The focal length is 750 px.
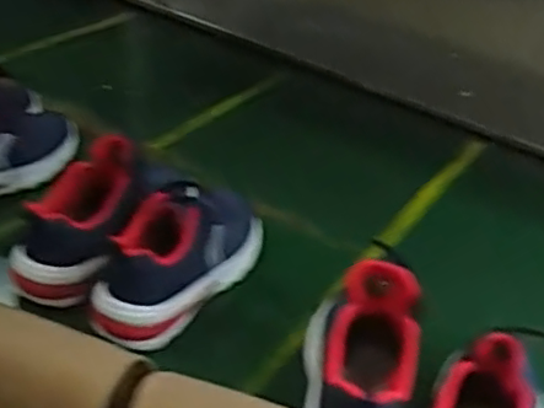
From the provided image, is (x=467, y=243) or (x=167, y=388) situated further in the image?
(x=467, y=243)

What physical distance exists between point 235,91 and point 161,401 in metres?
0.787

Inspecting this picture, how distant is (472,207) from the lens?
3.103ft

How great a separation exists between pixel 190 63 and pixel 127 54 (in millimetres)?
104

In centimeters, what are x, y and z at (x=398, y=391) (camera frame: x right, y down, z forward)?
(9.9, 14.7, 58.7)

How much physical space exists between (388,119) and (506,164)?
0.178 meters

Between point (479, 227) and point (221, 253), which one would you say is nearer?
point (221, 253)

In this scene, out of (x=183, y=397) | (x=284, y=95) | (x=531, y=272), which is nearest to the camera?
(x=183, y=397)

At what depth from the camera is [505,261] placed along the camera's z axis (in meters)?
0.862

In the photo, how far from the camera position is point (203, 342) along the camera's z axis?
768 millimetres

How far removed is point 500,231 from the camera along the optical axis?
90.4 cm

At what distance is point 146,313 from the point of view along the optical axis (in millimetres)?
685

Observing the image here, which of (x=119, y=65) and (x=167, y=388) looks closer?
(x=167, y=388)

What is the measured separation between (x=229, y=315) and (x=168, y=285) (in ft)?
0.347

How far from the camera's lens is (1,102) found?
2.755 feet

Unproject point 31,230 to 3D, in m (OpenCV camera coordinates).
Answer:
(-0.248, 0.027, 0.779)

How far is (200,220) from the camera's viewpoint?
2.439 feet

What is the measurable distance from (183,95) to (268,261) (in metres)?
0.472

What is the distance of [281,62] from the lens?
118.9 centimetres

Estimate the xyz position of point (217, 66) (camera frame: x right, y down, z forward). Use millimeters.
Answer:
(-85, -215, 1178)

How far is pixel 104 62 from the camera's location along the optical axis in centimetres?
119.4

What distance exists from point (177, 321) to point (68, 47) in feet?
2.181

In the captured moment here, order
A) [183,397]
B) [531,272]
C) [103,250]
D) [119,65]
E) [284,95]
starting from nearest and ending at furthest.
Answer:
1. [183,397]
2. [103,250]
3. [531,272]
4. [284,95]
5. [119,65]
